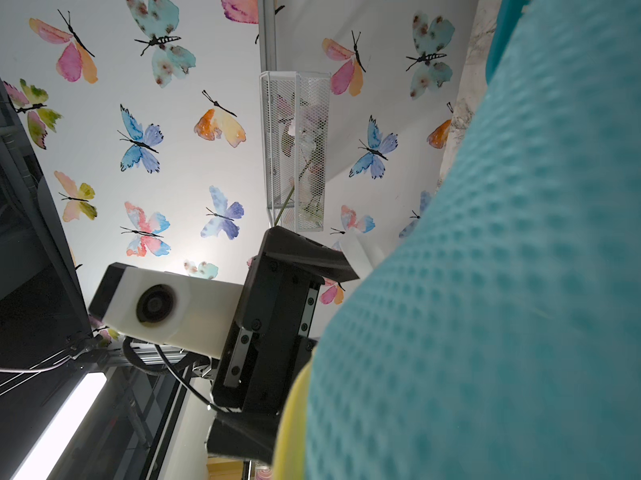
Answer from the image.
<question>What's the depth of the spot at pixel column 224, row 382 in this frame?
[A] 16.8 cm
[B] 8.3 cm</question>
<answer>A</answer>
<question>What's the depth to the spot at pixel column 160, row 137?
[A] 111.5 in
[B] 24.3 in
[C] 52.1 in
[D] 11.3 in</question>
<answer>B</answer>
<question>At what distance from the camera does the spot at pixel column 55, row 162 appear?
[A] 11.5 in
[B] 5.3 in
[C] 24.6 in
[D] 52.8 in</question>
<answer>C</answer>
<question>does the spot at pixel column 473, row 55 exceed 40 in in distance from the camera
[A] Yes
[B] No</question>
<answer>B</answer>
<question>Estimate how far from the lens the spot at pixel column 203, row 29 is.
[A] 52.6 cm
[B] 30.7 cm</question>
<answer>A</answer>
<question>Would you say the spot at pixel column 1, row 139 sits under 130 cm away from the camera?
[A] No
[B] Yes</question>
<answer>A</answer>
